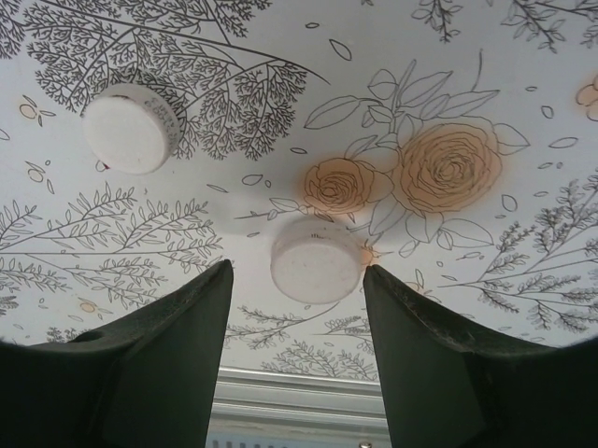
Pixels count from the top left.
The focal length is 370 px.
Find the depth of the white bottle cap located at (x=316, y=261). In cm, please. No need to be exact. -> Approx. 16 centimeters.
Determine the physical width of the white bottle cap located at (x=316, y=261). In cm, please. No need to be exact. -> Approx. 4 centimeters.
